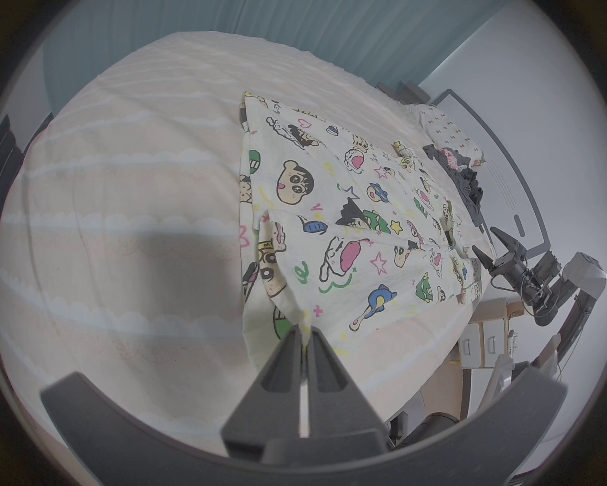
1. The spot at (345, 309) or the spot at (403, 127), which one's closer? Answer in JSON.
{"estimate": "spot at (345, 309)"}
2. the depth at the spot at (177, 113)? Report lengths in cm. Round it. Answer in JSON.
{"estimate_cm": 14}
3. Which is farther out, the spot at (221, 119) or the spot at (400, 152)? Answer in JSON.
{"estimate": "spot at (400, 152)"}
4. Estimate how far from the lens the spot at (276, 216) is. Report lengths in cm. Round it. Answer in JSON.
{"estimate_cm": 11}
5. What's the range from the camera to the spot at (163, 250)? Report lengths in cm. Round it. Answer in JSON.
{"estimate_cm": 10}
